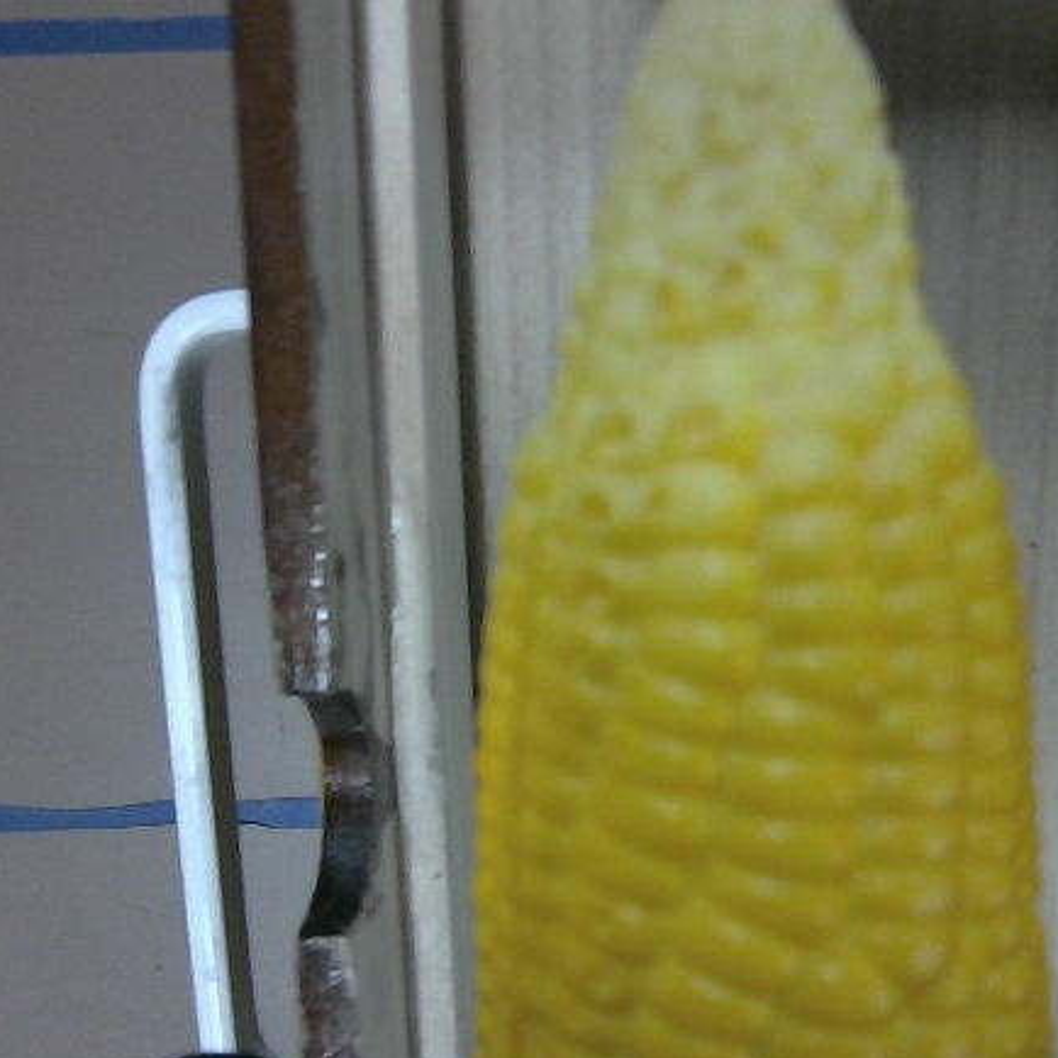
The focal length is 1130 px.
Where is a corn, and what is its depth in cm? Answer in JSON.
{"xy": [756, 888], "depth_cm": 7.8}
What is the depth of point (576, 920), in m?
0.08
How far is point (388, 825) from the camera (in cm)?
12.5
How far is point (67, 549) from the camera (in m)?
0.36
